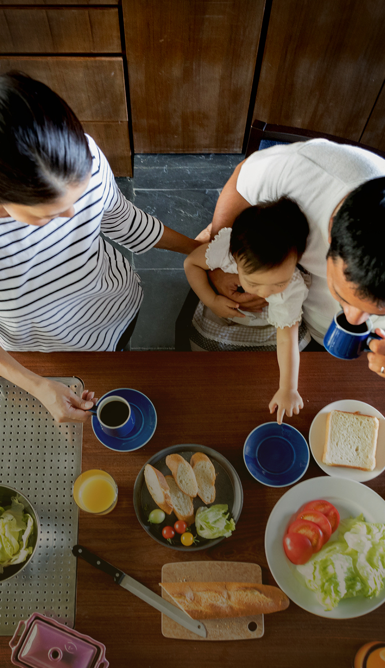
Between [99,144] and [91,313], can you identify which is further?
[99,144]

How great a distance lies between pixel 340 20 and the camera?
2.06 m

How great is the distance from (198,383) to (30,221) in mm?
592

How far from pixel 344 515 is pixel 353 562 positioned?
113 millimetres

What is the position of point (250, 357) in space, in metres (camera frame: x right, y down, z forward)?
(0.17, 0.07, 1.22)

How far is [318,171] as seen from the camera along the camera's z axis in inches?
44.6

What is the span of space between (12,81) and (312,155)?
76cm

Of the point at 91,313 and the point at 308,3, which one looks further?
the point at 308,3

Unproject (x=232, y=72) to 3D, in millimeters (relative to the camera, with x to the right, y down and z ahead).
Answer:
(220, -1426, 2314)

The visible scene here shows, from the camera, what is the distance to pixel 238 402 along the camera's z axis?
116 cm

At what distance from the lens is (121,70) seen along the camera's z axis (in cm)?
221

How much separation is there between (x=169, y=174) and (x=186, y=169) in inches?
4.8

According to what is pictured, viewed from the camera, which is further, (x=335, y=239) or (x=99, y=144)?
(x=99, y=144)

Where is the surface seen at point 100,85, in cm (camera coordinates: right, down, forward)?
(-49, -132, 226)

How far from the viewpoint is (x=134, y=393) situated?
115 cm

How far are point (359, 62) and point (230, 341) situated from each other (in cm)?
177

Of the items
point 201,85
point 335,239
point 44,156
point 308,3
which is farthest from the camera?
point 201,85

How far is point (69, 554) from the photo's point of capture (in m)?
1.00

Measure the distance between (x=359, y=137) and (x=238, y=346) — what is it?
186 centimetres

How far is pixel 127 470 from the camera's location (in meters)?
1.08

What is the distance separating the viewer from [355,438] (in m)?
1.10

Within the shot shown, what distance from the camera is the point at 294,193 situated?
3.87 feet

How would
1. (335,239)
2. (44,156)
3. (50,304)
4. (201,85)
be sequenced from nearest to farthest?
(44,156)
(335,239)
(50,304)
(201,85)
